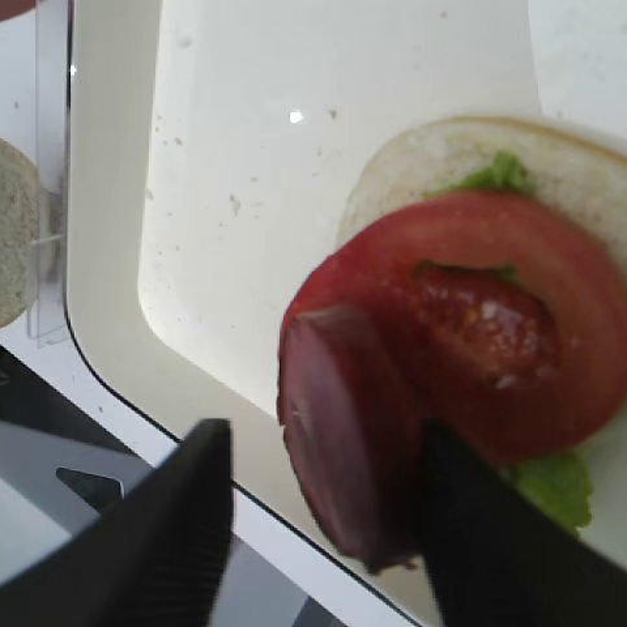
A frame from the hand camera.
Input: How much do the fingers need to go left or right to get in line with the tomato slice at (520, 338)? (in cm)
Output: 3.9 cm right
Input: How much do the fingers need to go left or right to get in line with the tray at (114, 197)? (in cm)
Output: 6.9 cm left
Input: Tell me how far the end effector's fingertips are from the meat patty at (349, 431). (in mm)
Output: 14 mm
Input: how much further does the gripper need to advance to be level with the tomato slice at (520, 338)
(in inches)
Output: 0.6 in
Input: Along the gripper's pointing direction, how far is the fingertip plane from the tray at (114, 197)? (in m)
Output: 0.109 m
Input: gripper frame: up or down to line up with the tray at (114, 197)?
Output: up
